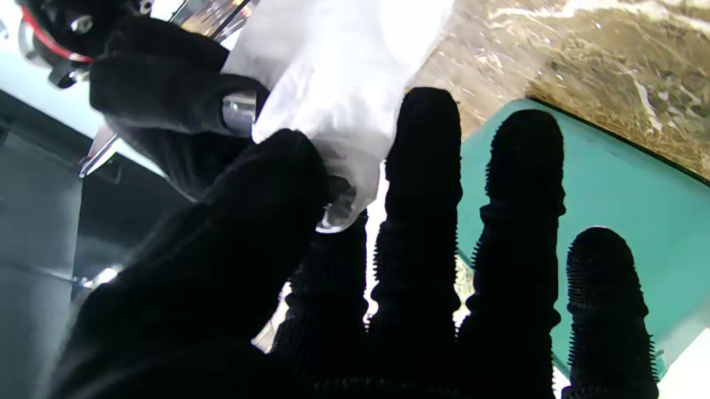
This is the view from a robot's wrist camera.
Operator: In the actual world, the spot at (575, 227) is how far from the spot at (31, 346)?
Robot: Approximately 285.9 centimetres.
Operator: Tell me if the spot at (484, 176) is nearer to the camera than 40 centimetres. Reply YES or NO.
Robot: YES.
Operator: does the spot at (19, 123) exceed 200 centimetres in distance from the camera
Reply YES or NO.
Robot: YES.
Operator: Am I right that the spot at (639, 73) is closer to the camera than the spot at (1, 199), or not? Reply YES or NO.
Robot: YES.
Operator: how far away is the spot at (1, 199) from the spot at (639, 73)
Robot: Approximately 347.9 centimetres.
Operator: How much distance separates the camera from the spot at (429, 177)?
Robot: Approximately 11.3 centimetres.
Operator: Verify: the spot at (31, 346) has smaller depth from the camera than the spot at (575, 227). Reply YES or NO.
Robot: NO.
